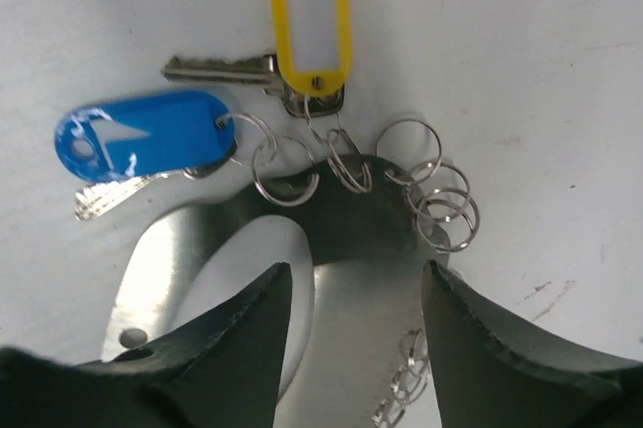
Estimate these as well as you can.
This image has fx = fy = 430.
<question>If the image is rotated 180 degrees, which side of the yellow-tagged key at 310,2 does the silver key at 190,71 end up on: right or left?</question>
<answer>right</answer>
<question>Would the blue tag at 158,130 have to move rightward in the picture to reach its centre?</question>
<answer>yes</answer>
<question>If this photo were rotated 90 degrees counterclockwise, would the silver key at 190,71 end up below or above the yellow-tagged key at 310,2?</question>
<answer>below</answer>
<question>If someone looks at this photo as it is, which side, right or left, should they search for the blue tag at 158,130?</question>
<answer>left</answer>
